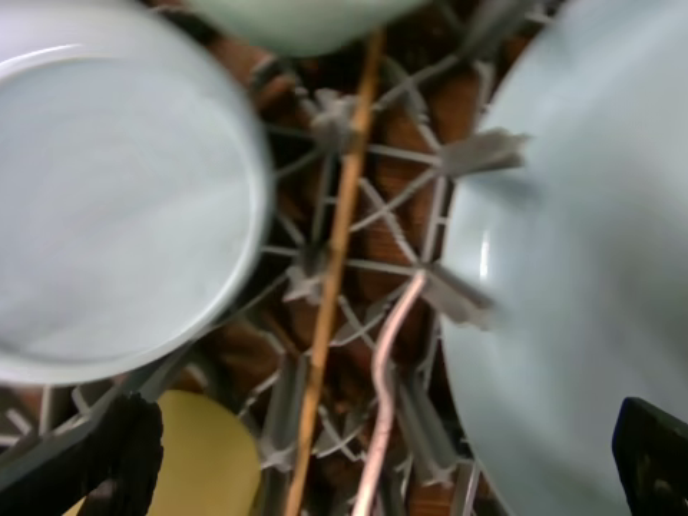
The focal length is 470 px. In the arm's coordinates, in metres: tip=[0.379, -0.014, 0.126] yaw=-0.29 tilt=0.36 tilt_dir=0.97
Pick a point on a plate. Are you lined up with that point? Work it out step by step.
Plate: at (650, 248)
Where the gripper would land: (356, 303)
Gap right in the picture ≈ 0.090 m
Gap up in the picture ≈ 0.033 m
Picture right, in the arm's axes = (cos(yaw), sin(yaw)) = (cos(-0.29), sin(-0.29)) = (0.958, -0.286)
Picture up, in the arm's axes = (-sin(yaw), cos(yaw)) = (0.286, 0.958)
Move = gap right * picture right + gap up * picture up = 0.090 * (0.958, -0.286) + 0.033 * (0.286, 0.958) = (0.096, 0.006) m
Target = tip + move = (0.379, -0.014) + (0.096, 0.006) = (0.475, -0.008) m
Distance to move = sqrt(0.096^2 + 0.006^2) = 0.096 m
Lined up (within 0.02 m)? 0.096 >= 0.02, so no
